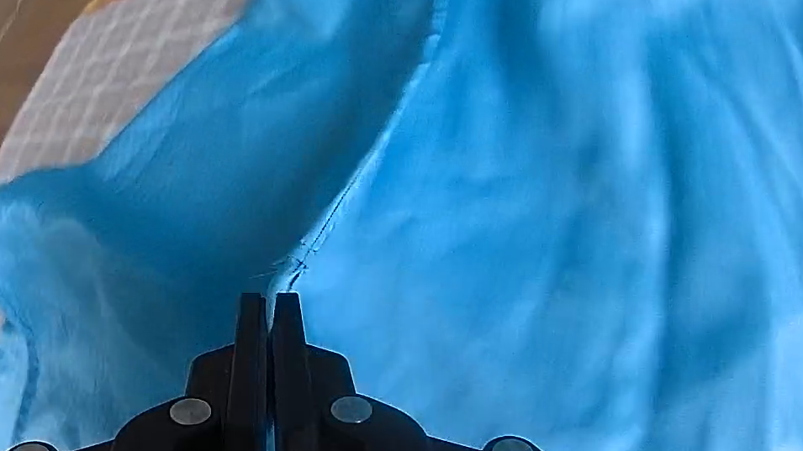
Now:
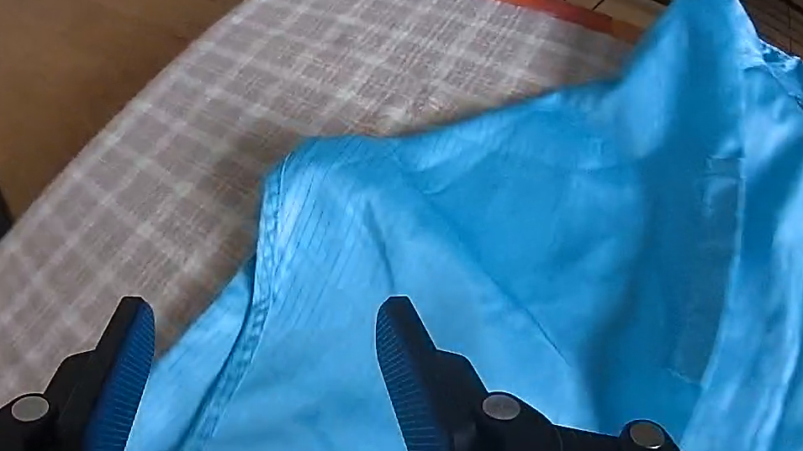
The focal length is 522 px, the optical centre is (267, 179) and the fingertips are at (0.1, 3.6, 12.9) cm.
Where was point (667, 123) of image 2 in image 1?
out of view
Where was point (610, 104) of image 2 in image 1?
[274, 2]
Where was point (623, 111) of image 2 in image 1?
[291, 0]
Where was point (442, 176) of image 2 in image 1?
[125, 181]
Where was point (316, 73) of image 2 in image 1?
[63, 125]
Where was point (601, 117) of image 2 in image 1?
[277, 22]
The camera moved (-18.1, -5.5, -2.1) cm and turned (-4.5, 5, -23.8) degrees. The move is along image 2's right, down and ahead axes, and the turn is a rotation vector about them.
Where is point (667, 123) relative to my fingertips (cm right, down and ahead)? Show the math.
Match in image 1: out of view, so can't triangulate
Depth: about 23.3 cm
Right of the camera: about 23.0 cm
Down from the camera: about -3.2 cm
Offset = (right, down, depth) - fingertips = (23.0, -3.2, 23.3) - (0.1, 3.6, 12.9) = (22.9, -6.8, 10.4) cm
If I closed now, would that point be between the fingertips? no
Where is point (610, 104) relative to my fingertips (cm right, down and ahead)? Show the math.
Match in image 1: (274, 2)
Lens distortion: too large to triangulate
Depth: about 26.1 cm
Right of the camera: about 20.6 cm
Down from the camera: about -4.5 cm
Offset = (right, down, depth) - fingertips = (20.6, -4.5, 26.1) - (0.1, 3.6, 12.9) = (20.5, -8.1, 13.2) cm
If I closed now, would that point be between the fingertips? no
